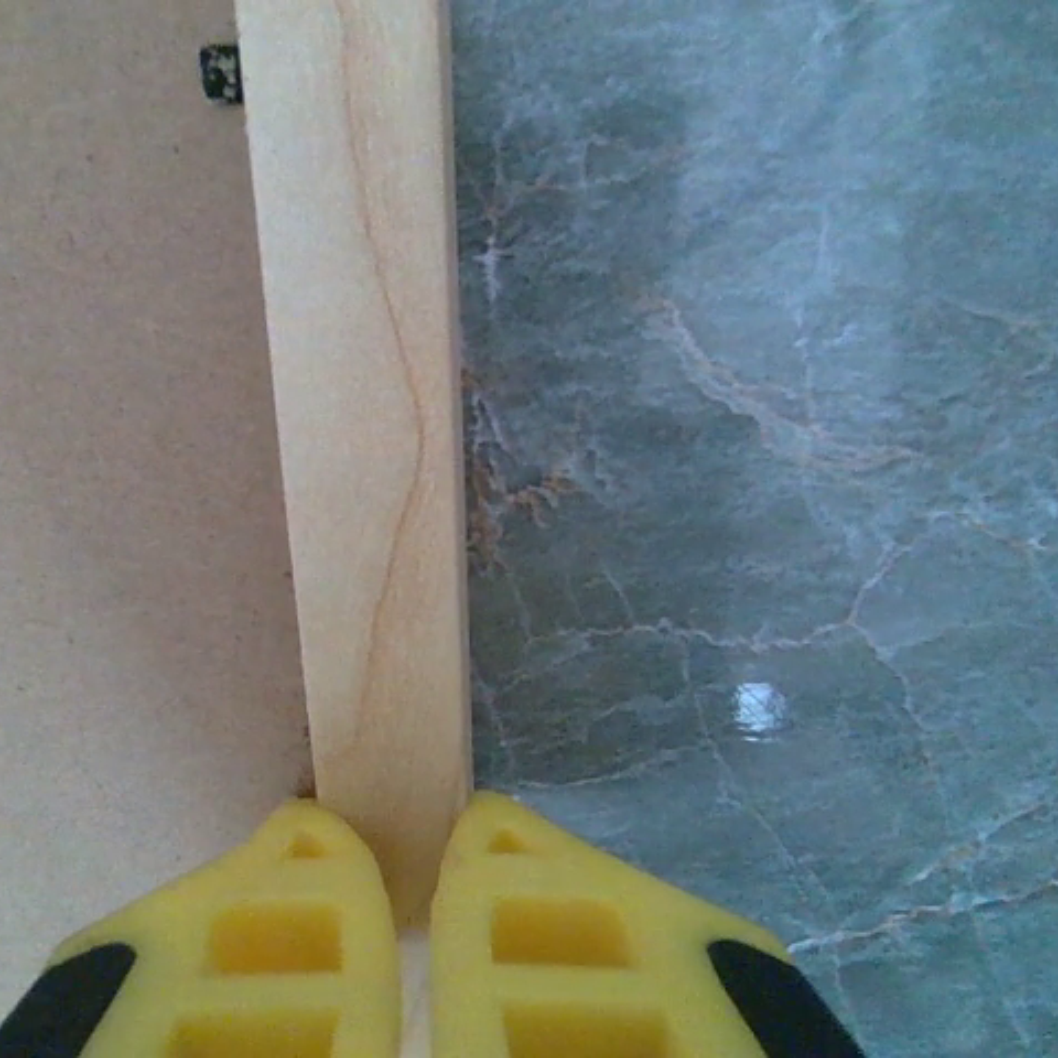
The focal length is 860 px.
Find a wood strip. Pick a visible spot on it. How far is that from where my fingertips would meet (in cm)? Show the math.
Where the fingertips would meet: at (420, 845), depth ≈ 9.3 cm
Wood strip: at (347, 76), depth ≈ 6.9 cm
Ahead = object depth − fingertip depth = 6.9 − 9.3 = -2.4 cm
Right of the fingertips ≈ -0.6 cm
Down from the fingertips ≈ -7.1 cm
Distance = √(ahead² + right² + down²) = √((-2.4)² + (-0.6)² + (-7.1)²) = 7.5 cm
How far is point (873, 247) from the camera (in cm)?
7.8
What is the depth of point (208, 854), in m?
0.11
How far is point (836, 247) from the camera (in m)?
0.08
